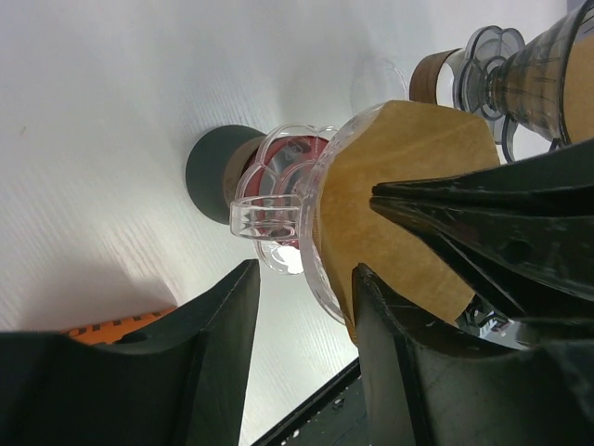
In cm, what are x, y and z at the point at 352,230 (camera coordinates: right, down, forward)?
(2.0, 0.3, 14.8)

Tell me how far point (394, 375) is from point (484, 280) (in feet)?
0.28

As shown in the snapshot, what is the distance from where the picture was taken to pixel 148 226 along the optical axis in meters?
0.30

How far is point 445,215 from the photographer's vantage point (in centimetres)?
13.1

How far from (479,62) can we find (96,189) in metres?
0.31

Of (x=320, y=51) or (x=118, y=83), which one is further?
(x=320, y=51)

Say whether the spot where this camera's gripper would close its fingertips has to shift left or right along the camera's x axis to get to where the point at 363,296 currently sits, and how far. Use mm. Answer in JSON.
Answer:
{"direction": "right", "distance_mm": 19}

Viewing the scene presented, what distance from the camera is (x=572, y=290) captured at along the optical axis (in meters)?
0.09

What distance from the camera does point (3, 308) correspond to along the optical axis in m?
0.26

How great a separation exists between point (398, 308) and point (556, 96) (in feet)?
0.67

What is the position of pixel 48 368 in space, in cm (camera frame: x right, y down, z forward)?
(-2.4, 1.4, 3.5)

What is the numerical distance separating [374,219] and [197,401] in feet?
0.36

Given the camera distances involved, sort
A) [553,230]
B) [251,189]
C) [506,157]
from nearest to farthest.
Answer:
[553,230] < [251,189] < [506,157]

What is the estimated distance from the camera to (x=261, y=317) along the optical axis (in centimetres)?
38.2

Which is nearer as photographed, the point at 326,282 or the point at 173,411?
the point at 173,411

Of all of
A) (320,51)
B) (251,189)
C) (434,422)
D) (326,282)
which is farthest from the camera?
(320,51)

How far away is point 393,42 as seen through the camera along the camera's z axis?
0.40 metres

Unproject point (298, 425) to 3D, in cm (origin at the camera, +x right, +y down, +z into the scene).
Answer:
(-0.4, 24.7, 44.2)

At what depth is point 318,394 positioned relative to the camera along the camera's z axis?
451mm

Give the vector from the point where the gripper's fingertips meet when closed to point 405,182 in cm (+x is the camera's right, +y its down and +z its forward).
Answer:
(4.2, -3.6, 0.2)

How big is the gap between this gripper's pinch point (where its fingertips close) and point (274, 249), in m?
0.06

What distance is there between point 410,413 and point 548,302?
0.09m

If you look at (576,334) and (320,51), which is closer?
(576,334)

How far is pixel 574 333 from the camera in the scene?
0.11m

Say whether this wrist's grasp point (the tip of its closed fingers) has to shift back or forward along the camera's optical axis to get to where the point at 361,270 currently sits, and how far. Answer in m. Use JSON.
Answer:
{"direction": "back", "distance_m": 0.020}

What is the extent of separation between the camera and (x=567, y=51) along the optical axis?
20.9 cm

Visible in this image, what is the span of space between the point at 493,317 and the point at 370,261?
21.99 inches
